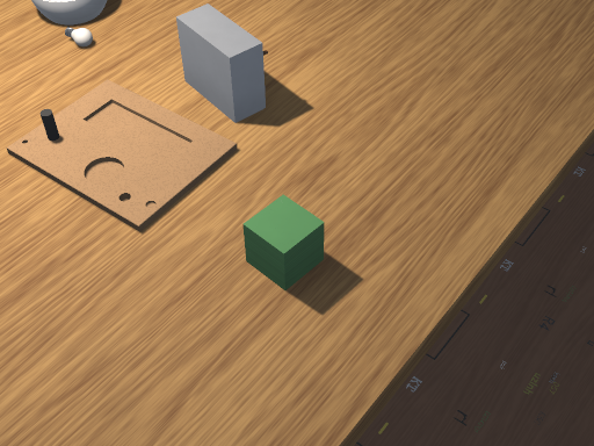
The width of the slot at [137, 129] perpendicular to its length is 5cm.
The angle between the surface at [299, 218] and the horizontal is 0°.
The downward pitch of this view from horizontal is 47°.
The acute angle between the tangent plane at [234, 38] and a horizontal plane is 0°.
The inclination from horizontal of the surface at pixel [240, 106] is 90°.
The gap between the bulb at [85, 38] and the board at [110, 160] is 9cm.
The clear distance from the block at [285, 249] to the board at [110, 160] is 11cm.
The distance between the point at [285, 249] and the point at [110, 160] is 27cm.
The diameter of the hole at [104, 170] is 4cm.
